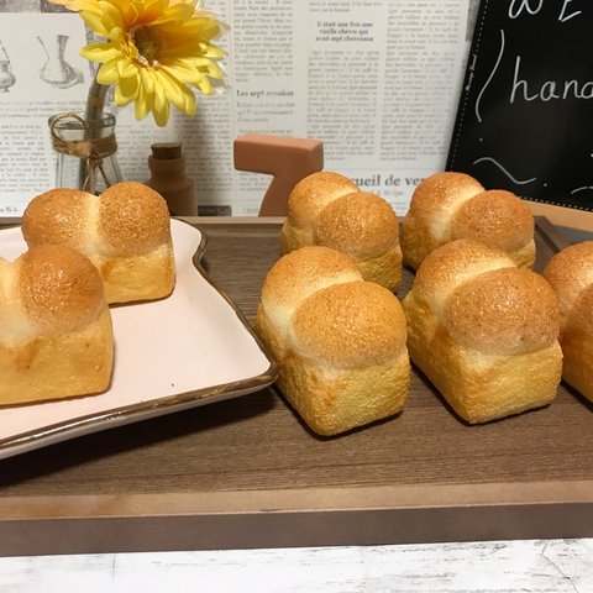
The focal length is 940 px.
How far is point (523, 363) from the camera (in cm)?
38.6
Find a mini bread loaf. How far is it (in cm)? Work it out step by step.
Position in the image: (334, 340)
Endpoints: (294, 251), (371, 421)
Size in pixels = √((371 − 294)² + (421 − 251)²) = 187 px
Real size ≈ 7.6 cm
Depth = focal length × real size / size in pixels = 940 × 7.6 / 187 = 38.2 cm
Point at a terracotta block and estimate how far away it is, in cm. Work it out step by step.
Position in the image: (278, 164)
Endpoints: (234, 157), (320, 169)
Size in pixels = √((320 − 234)² + (169 − 157)²) = 87 px
Real size ≈ 4.9 cm
Depth = focal length × real size / size in pixels = 940 × 4.9 / 87 = 52.9 cm
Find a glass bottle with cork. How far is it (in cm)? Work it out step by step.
Position in the image: (172, 178)
Endpoints: (157, 143), (187, 215)
Size in pixels = √((187 − 157)² + (215 − 143)²) = 78 px
Real size ≈ 4.4 cm
Depth = focal length × real size / size in pixels = 940 × 4.4 / 78 = 53.0 cm
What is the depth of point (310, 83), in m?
0.561
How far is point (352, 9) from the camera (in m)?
0.538
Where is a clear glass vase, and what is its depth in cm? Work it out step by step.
Position in the image: (85, 152)
Endpoints: (71, 114), (99, 193)
Size in pixels = √((99 − 71)² + (193 − 114)²) = 84 px
Real size ≈ 4.4 cm
Depth = focal length × real size / size in pixels = 940 × 4.4 / 84 = 49.2 cm
